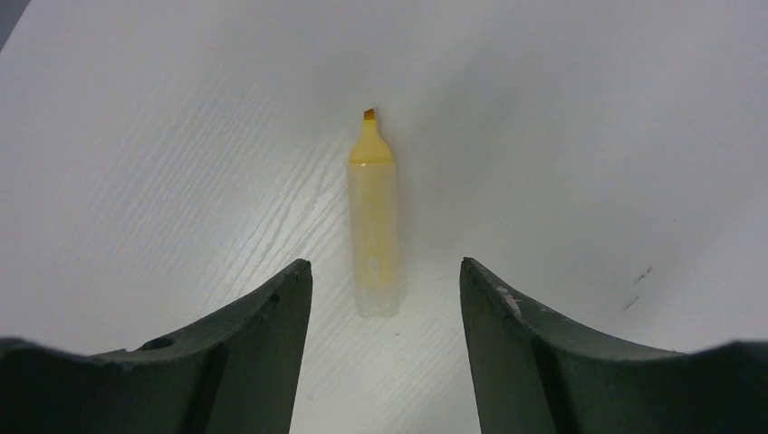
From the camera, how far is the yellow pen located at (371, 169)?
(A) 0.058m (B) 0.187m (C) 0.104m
(B) 0.187m
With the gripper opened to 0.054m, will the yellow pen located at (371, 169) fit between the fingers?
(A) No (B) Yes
(B) Yes
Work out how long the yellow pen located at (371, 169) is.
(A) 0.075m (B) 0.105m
(B) 0.105m
